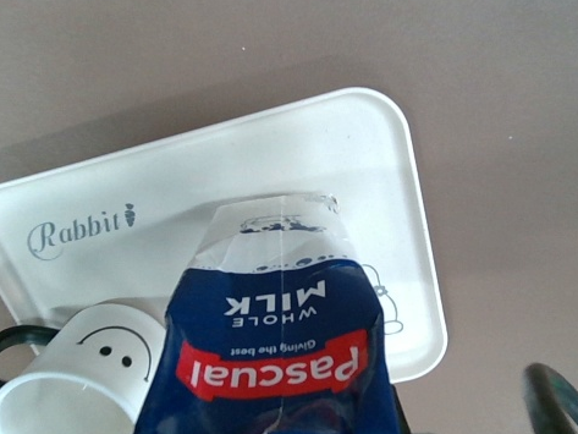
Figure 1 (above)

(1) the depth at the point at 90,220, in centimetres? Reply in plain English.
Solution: From the viewpoint of this photo, the point at 90,220 is 33.3 centimeters away.
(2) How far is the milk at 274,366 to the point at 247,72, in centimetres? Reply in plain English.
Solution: Going straight from the milk at 274,366 to the point at 247,72 covers 21.0 centimeters.
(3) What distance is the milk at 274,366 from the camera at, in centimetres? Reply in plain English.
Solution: The z-distance from the camera to the milk at 274,366 is 12.7 centimeters.
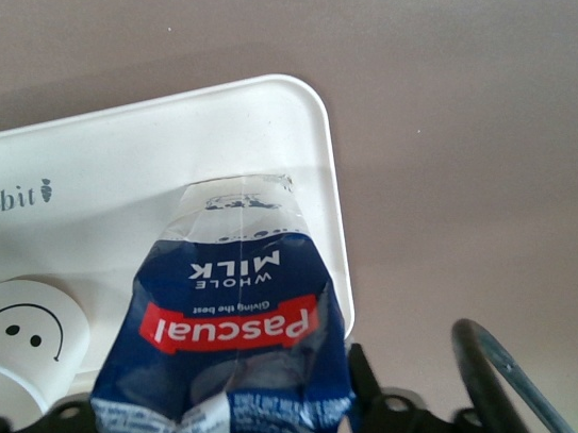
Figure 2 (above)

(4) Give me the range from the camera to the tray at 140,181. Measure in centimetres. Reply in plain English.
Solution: From where the picture was taken, the tray at 140,181 is about 27.0 centimeters away.
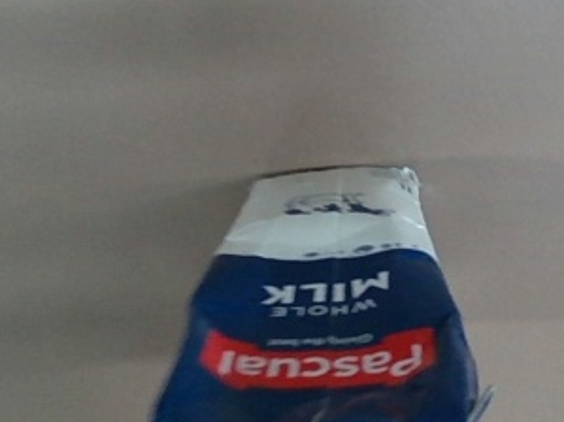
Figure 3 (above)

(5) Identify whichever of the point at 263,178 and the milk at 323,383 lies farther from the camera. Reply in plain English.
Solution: Of the pair the point at 263,178 and the milk at 323,383, the one farther out is the point at 263,178.
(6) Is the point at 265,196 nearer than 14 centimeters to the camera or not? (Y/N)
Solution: N.
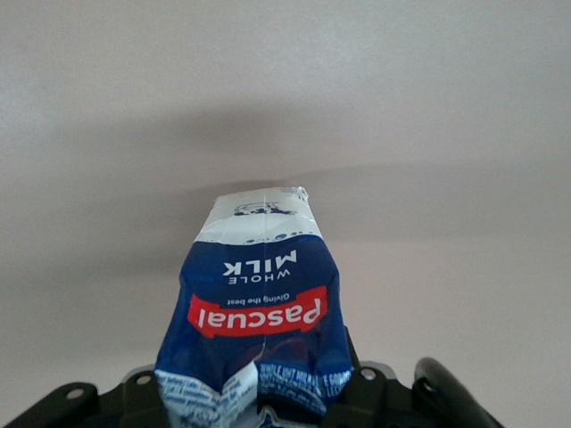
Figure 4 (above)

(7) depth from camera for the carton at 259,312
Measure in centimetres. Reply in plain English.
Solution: Looking through the camera, the carton at 259,312 is about 12.8 centimeters away.
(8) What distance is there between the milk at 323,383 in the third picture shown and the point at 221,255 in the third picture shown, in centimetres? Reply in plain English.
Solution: The actual distance between the milk at 323,383 in the third picture shown and the point at 221,255 in the third picture shown is close to 8.1 centimeters.
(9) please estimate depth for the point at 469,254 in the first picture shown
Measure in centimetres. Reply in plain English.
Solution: The z-distance from the camera to the point at 469,254 in the first picture shown is 32.2 centimeters.
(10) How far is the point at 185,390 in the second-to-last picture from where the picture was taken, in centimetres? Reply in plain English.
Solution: Measured from the camera, the point at 185,390 in the second-to-last picture is 15.9 centimeters away.
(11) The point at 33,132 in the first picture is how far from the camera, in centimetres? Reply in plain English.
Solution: Looking through the camera, the point at 33,132 in the first picture is about 31.8 centimeters away.
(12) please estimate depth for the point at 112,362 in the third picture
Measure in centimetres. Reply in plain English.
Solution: The z-distance from the camera to the point at 112,362 in the third picture is 36.0 centimeters.
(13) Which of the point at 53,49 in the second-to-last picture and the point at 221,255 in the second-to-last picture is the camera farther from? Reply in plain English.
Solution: Of the two, the point at 53,49 in the second-to-last picture and the point at 221,255 in the second-to-last picture, the farther is the point at 53,49 in the second-to-last picture.
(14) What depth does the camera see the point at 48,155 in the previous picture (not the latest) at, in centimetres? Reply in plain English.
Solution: From the look of it, the point at 48,155 in the previous picture (not the latest) is 32.8 centimeters from the camera.
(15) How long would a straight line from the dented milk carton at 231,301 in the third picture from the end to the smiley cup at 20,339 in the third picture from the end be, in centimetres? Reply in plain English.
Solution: The segment joining the dented milk carton at 231,301 in the third picture from the end and the smiley cup at 20,339 in the third picture from the end has a length of 19.5 centimeters.
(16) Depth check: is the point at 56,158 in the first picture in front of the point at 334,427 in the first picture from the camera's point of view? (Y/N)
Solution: N.
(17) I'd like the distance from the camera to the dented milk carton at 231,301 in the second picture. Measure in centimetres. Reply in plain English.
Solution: Relative to the camera, the dented milk carton at 231,301 in the second picture sits at a depth of 12.9 centimeters.
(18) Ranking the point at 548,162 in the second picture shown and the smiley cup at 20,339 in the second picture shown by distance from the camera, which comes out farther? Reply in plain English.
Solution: Comparing the smiley cup at 20,339 in the second picture shown and the point at 548,162 in the second picture shown, the more distant object is the point at 548,162 in the second picture shown.
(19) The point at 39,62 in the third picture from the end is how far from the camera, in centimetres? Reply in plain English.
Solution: From where the picture was taken, the point at 39,62 in the third picture from the end is about 24.1 centimeters away.
